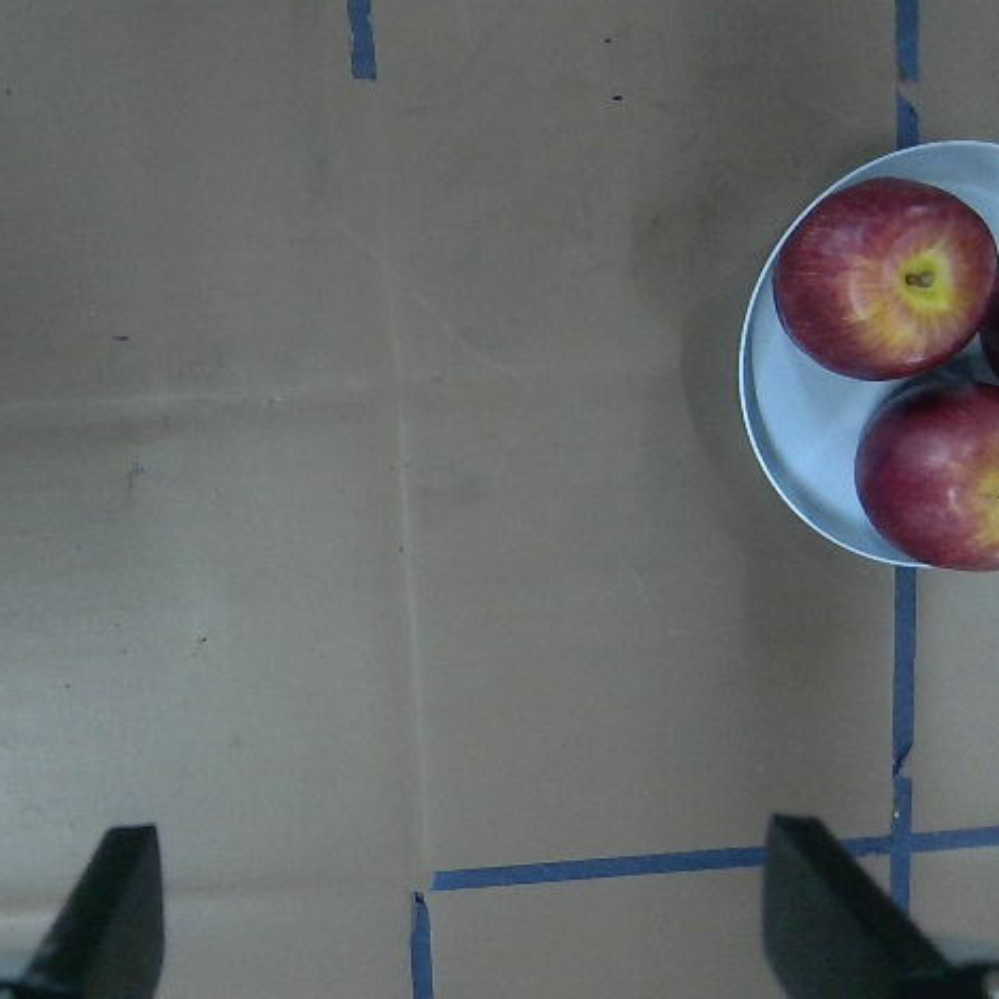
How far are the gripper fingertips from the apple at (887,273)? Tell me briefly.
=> Roughly 308 millimeters.
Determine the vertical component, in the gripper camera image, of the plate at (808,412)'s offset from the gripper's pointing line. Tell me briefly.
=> 66 millimeters up relative to the gripper axis.
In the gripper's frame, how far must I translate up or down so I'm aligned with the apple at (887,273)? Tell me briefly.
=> Move the gripper 119 millimeters up.
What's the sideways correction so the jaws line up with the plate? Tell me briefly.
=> For the plate: 178 millimeters to the right.
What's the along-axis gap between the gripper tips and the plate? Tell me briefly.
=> 289 millimeters ahead.
